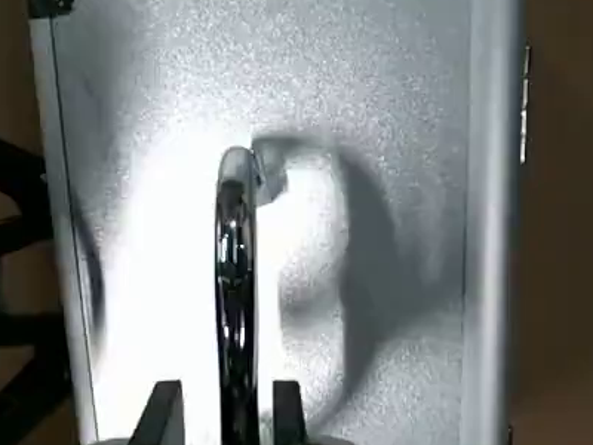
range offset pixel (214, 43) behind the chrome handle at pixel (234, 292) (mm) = 34
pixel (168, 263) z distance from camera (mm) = 191
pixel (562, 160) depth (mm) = 301
